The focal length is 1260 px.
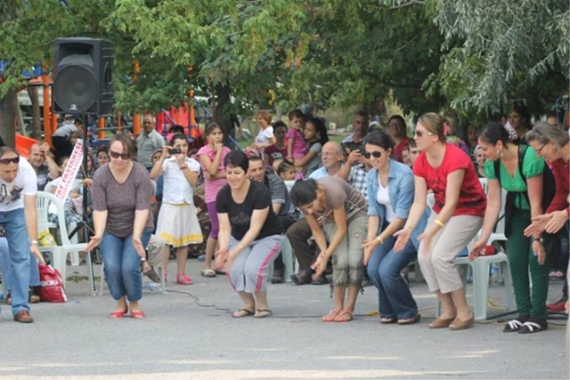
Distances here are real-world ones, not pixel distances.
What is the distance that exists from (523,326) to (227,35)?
7061 mm

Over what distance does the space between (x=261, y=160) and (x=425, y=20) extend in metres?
3.87

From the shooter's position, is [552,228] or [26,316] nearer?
[552,228]

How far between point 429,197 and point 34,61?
8.68 metres

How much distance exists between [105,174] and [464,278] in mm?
3470

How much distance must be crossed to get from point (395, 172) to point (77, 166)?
487 cm

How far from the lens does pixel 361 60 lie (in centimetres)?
1700

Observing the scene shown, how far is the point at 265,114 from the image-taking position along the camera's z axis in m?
21.9

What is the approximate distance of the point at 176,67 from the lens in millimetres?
18812

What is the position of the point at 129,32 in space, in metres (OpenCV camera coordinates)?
(-2.21, -2.24, 17.92)

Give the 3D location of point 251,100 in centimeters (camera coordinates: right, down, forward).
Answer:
(-51, -139, 1947)

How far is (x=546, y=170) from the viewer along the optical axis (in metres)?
10.1

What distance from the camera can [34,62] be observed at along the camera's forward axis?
18.8 m

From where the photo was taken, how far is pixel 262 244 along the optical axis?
1160 cm

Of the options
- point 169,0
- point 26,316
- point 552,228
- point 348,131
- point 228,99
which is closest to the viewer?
point 552,228

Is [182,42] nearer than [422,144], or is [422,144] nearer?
[422,144]

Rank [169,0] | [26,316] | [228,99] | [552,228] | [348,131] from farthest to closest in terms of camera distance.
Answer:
[348,131] > [228,99] > [169,0] > [26,316] > [552,228]

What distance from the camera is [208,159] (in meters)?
15.3

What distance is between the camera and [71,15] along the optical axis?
734 inches

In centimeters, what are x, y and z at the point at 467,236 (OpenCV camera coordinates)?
(152, 39, 1049)

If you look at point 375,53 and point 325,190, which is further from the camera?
point 375,53

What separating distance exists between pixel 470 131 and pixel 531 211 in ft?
27.0

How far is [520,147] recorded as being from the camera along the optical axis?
10.2 metres
